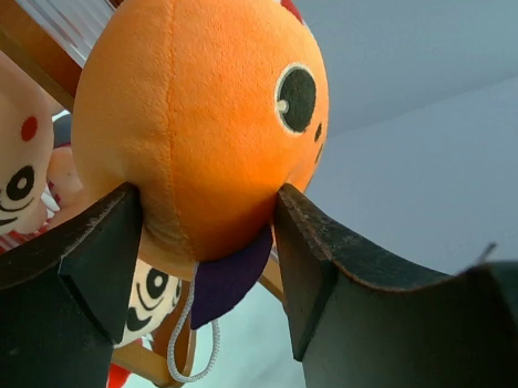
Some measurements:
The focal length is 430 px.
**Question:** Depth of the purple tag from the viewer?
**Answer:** 5 in

